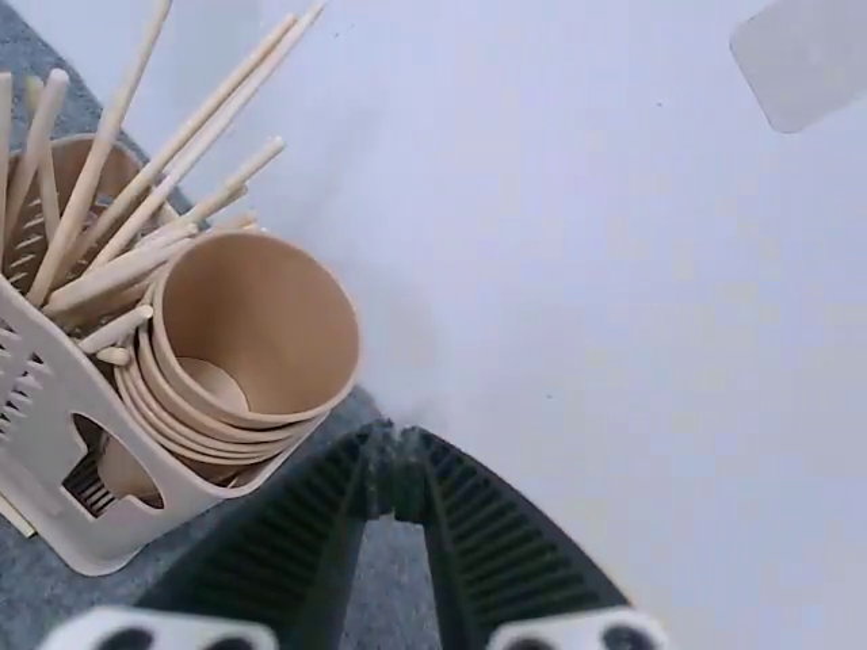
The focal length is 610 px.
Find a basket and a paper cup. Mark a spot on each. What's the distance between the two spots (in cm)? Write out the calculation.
Basket: at (61, 409), depth ≈ 23.2 cm
Paper cup: at (248, 305), depth ≈ 25.5 cm
Offset across the image ≈ 7.5 cm
Depth offset = 25.5 - 23.2 = 2.3 cm
Total distance = sqrt(offset across the image^2 + depth offset^2) = sqrt(7.5^2 + 2.3^2) = 7.8 cm
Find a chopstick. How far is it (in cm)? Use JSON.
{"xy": [76, 210], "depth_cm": 24.3}
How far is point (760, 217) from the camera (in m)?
0.329
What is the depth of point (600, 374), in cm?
41.1
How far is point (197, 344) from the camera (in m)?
0.274
